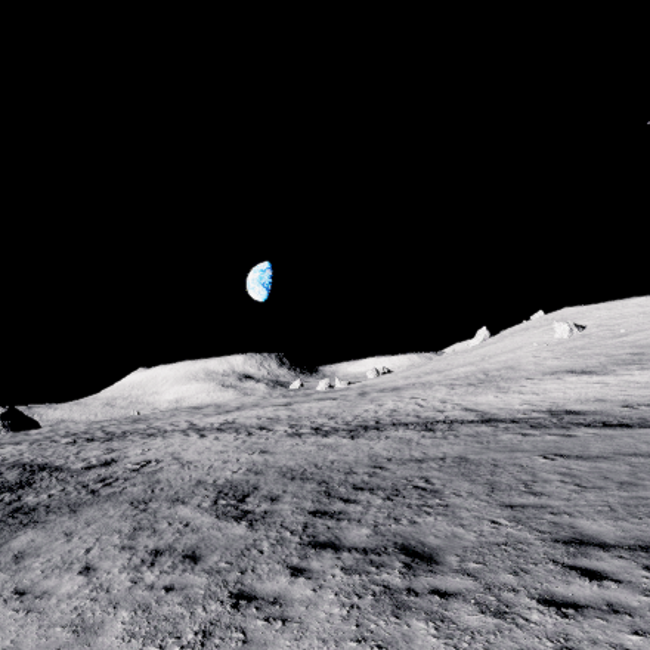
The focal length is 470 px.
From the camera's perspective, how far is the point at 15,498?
635 inches

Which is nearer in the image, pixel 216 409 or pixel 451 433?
pixel 451 433

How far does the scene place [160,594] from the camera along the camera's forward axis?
6761 millimetres

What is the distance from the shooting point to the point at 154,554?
8.60 metres

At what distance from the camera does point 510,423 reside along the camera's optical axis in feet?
72.3

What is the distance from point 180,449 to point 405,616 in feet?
74.6

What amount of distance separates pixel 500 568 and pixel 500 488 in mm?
4584

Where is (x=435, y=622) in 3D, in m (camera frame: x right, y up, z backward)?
(1.28, -3.52, -5.30)

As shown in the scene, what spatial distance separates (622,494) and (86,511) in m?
13.4

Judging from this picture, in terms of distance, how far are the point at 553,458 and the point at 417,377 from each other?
2173 inches

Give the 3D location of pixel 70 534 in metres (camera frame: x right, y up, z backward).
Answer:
(-6.16, -5.11, -10.68)

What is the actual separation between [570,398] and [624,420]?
30.4 ft

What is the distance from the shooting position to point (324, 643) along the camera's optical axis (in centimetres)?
505

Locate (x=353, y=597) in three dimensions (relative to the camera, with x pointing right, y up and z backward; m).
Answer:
(0.38, -3.73, -6.10)

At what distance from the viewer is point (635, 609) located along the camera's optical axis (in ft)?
17.1

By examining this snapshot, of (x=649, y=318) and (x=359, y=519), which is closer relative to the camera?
(x=359, y=519)

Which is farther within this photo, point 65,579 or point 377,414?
point 377,414

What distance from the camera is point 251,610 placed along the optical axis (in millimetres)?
5981

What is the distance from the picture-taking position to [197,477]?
648 inches

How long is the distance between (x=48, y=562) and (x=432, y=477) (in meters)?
9.30

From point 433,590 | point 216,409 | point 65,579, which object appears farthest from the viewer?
point 216,409

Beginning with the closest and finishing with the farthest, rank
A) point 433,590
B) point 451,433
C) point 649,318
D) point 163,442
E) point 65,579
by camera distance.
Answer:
point 433,590 < point 65,579 < point 451,433 < point 163,442 < point 649,318

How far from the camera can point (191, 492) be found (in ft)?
45.9
